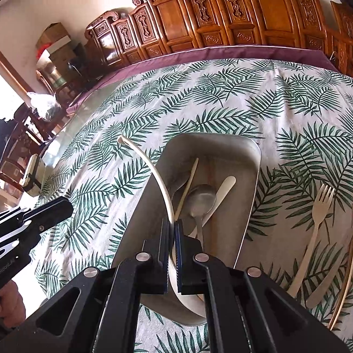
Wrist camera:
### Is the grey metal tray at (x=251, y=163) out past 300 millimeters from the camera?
No

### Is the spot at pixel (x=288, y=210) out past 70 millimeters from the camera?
Yes

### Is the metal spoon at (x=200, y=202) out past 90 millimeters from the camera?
Yes

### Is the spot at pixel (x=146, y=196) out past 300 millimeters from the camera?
No

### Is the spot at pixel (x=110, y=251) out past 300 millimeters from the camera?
No

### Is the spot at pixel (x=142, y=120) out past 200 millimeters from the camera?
Yes

